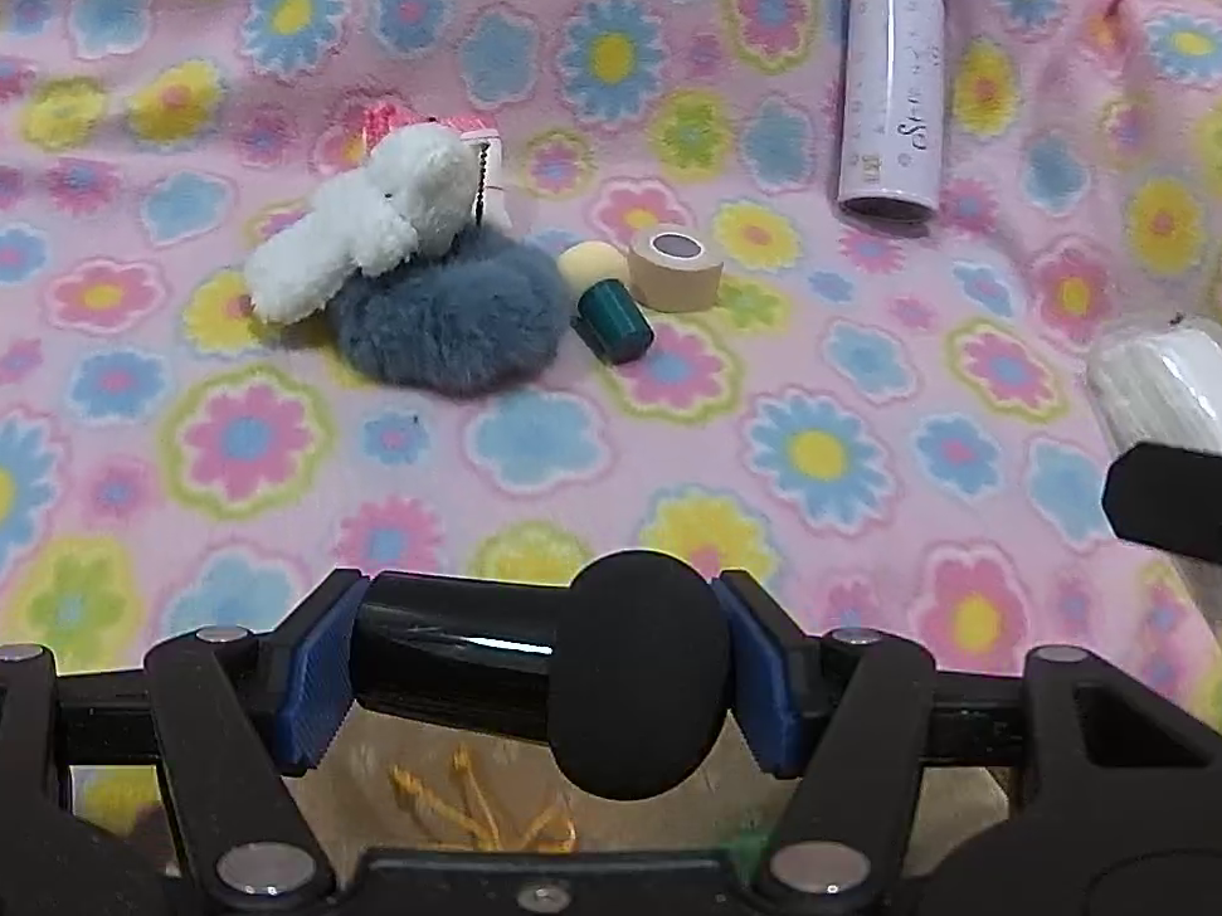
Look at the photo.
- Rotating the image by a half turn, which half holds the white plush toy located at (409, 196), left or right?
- Right.
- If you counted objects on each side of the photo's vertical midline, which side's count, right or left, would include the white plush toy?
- Left.
